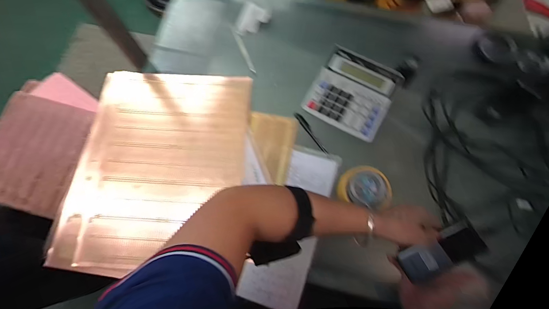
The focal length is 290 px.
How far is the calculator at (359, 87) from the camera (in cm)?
62.0
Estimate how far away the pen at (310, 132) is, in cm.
61.7
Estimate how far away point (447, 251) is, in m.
0.46
